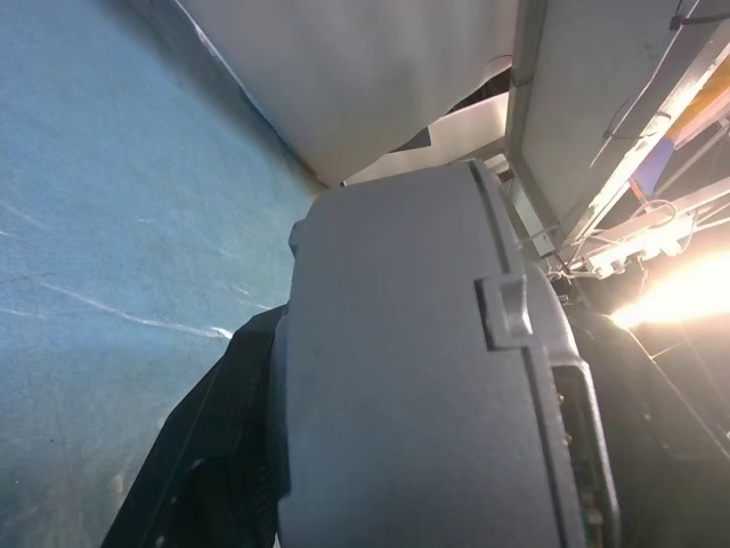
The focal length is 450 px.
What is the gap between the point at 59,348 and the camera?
158 millimetres

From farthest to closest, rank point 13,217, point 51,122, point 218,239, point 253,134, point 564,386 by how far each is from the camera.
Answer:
point 253,134
point 218,239
point 51,122
point 13,217
point 564,386

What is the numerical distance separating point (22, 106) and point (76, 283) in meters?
0.088

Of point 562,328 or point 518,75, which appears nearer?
point 562,328

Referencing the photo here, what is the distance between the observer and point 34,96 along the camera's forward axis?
209 millimetres

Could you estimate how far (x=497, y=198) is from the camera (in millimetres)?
72

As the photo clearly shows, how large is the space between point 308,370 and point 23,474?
120 mm

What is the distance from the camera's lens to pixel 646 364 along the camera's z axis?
2.66 inches

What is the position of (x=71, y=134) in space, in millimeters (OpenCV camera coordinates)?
(-147, -71, 223)

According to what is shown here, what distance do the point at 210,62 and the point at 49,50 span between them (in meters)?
0.347

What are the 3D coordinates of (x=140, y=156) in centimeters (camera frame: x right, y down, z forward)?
(-14.0, -7.4, 27.9)

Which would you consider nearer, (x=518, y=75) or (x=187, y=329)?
(x=187, y=329)

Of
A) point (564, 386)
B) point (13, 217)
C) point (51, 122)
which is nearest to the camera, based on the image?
point (564, 386)

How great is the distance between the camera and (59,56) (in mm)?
245

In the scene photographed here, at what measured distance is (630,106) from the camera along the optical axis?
43.9 centimetres

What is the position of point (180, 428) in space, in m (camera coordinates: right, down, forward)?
(-0.027, 0.022, 0.065)

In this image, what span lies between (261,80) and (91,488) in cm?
60.4

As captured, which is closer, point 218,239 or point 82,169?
point 82,169

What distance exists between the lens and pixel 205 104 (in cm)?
45.7

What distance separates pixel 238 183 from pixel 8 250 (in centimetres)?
30.0

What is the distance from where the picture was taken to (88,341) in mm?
172

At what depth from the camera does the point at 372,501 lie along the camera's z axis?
0.184 feet
